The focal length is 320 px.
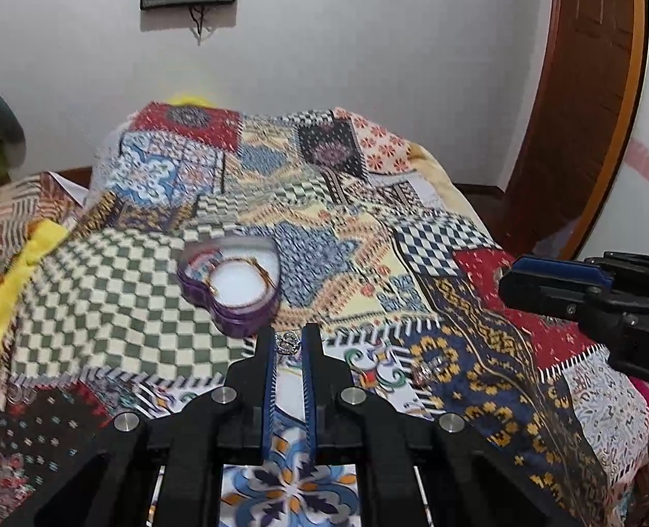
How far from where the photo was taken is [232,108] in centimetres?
128.8

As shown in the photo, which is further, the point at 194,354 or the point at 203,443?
the point at 194,354

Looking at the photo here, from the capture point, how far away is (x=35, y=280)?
0.804 feet

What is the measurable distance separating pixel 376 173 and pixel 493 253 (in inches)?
14.15

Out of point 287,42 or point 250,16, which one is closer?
point 250,16

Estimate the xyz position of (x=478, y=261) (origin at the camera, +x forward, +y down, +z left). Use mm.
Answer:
(392, -2, -208)

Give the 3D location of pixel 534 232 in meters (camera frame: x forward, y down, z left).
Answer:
(1.759, -0.189, -1.392)

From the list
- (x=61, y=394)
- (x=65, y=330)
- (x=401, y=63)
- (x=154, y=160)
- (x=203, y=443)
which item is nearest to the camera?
(x=203, y=443)

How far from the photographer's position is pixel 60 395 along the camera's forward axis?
169mm

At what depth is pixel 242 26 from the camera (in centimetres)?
104.4

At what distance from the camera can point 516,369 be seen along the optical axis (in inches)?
7.98

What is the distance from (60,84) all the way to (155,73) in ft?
1.57

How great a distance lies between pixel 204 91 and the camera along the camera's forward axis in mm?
1193

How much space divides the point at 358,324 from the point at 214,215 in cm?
27.1

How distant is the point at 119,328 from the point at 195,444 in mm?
217

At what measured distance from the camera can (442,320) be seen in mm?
266

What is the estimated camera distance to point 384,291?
287 mm

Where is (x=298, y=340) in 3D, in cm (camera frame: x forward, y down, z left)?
(24.0, 5.9, 2.0)

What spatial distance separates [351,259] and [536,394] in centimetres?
21.5

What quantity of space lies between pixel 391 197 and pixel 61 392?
2.082ft

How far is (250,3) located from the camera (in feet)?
3.21

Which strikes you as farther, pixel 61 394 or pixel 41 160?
pixel 41 160

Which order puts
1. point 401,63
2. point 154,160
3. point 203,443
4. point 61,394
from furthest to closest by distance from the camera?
point 401,63, point 154,160, point 61,394, point 203,443
